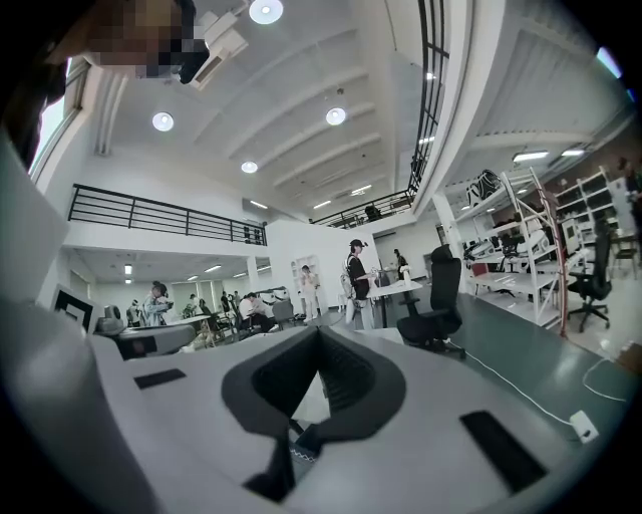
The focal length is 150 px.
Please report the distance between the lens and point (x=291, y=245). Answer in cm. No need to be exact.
515 cm

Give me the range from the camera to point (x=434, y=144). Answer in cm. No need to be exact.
180 cm

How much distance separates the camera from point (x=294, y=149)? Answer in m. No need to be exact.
5.01 m

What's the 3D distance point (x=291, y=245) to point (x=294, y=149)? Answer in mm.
3681 mm

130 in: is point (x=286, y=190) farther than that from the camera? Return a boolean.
true

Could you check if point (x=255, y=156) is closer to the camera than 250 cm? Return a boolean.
false

